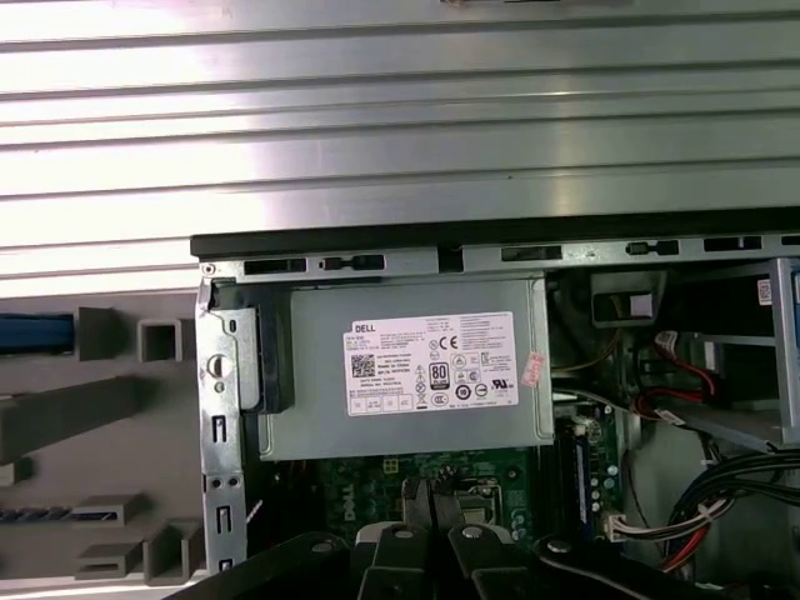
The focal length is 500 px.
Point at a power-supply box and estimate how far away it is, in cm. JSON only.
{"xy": [413, 369], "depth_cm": 22.3}
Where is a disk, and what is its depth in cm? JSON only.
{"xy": [31, 331], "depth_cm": 29.7}
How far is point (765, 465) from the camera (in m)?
0.29
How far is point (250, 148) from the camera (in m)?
0.38
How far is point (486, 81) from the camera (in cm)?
38.9
